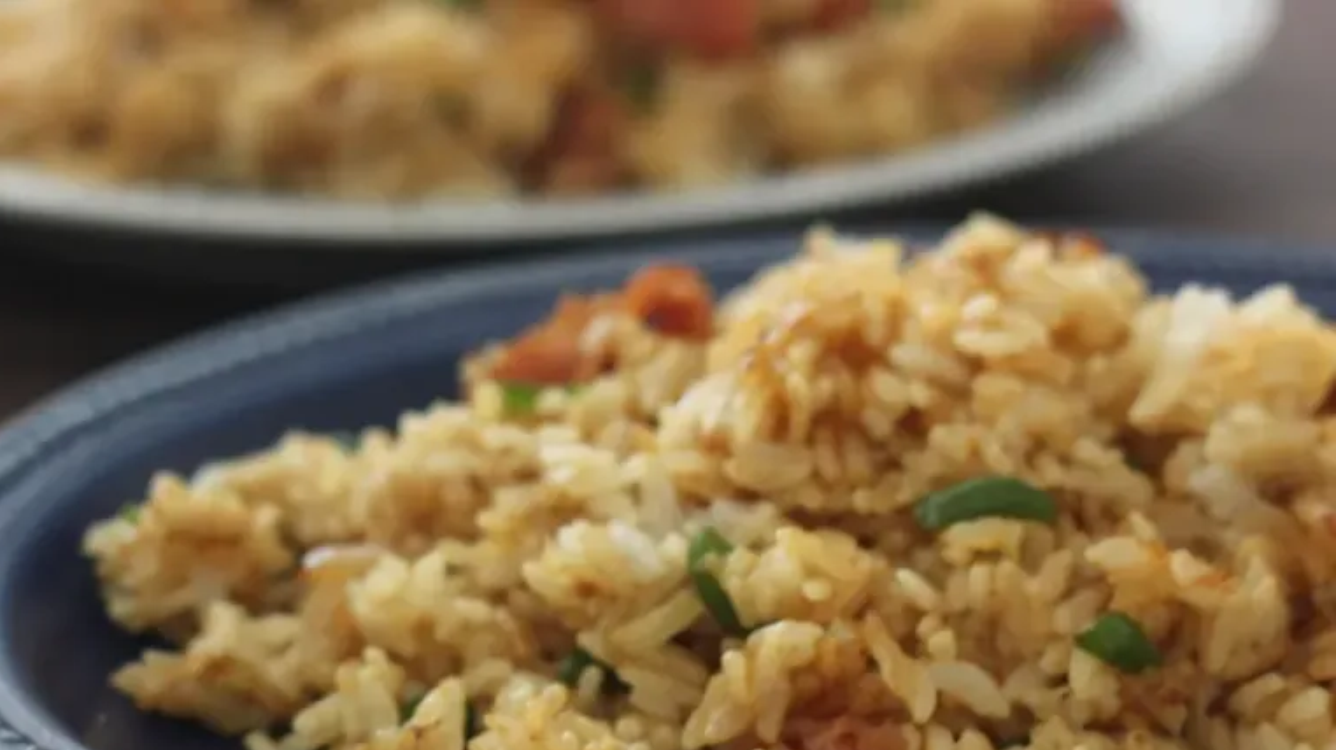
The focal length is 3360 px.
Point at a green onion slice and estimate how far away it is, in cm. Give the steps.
Position in the image: (986, 503)
Edge pixels: (916, 507), (1054, 498)
Apparent size = √((1054 - 916)² + (507 - 498)²) = 138 px
Physical size ≈ 1.6 cm
Depth = focal length · physical size / apparent size = 3360 · 1.6 / 138 = 39.0 cm
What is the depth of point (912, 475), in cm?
39.1
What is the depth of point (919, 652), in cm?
38.2
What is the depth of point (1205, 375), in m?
0.391
